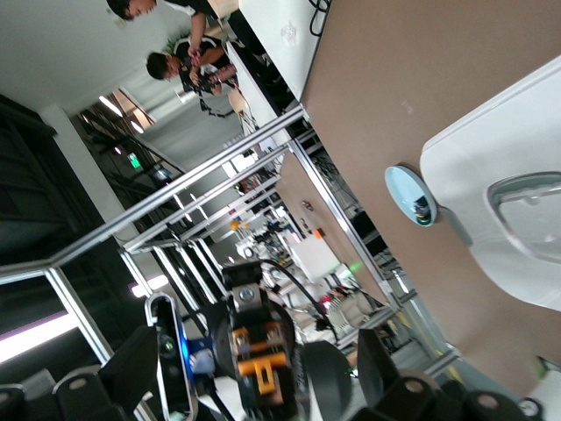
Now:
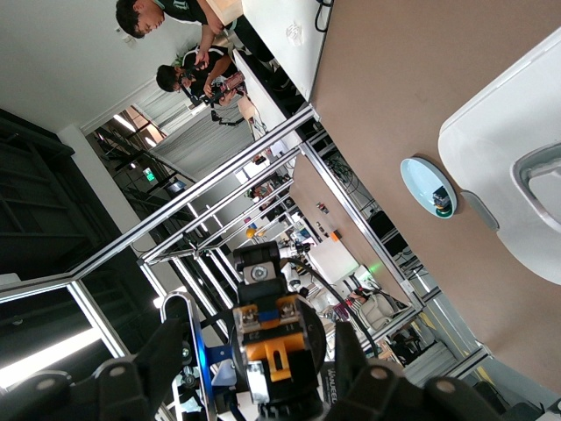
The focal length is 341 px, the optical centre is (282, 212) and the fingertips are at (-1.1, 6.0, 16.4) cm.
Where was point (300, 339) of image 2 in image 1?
[282, 358]
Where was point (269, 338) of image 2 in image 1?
[257, 358]
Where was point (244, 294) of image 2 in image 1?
[236, 319]
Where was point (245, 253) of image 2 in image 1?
[233, 272]
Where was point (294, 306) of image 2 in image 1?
[278, 330]
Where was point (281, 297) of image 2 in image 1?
[268, 323]
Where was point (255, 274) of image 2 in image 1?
[243, 295]
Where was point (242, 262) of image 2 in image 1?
[230, 280]
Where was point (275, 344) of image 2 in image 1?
[262, 361]
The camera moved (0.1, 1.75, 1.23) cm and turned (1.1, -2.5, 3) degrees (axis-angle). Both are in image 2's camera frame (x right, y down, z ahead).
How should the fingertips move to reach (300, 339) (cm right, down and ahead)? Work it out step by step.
Same point in image 1: (282, 358)
Lens distortion: small
Without the rotation = (282, 358) rotated by (-1.1, 2.5, -3) degrees = (305, 365)
Shift in y = 365 - 339 = 26 px
Pixels from centre = 365 - 212 = 153 px
Depth = (focal length * move down - pixels from centre * move ahead) / shift = (341 * 1.75 - 153 * 1.23) / 26 = (596.75 - 188.19) / 26 = 408.56 / 26 = 15.7 cm
Right of the camera = (x - centre x) * depth / focal length = (300 - 282) * 15.7 / 341 = 0.8 cm
Down from the camera = (y - centre y) * depth / focal length = (339 - 212) * 15.7 / 341 = 5.8 cm
Offset = (right, down, depth) - fingertips = (0.8, 5.8, 15.7) - (-1.1, 6.0, 16.4) = (1.9, -0.2, -0.7) cm
Between the fingers? yes
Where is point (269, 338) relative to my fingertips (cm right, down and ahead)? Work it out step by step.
Same point in image 1: (257, 358)
Lens distortion: small
Without the rotation = (257, 358) rotated by (-1.1, 2.5, -3) degrees = (280, 366)
Shift in y = 366 - 338 = 28 px
Pixels from centre = 366 - 212 = 154 px
Depth = (focal length * move down - pixels from centre * move ahead) / shift = (341 * 1.75 - 154 * 1.23) / 28 = (596.75 - 189.42) / 28 = 407.33 / 28 = 14.5 cm
Right of the camera = (x - centre x) * depth / focal length = (269 - 282) * 14.5 / 341 = -0.6 cm
Down from the camera = (y - centre y) * depth / focal length = (338 - 212) * 14.5 / 341 = 5.4 cm
Offset = (right, down, depth) - fingertips = (-0.6, 5.4, 14.5) - (-1.1, 6.0, 16.4) = (0.5, -0.6, -1.9) cm
Between the fingers? yes
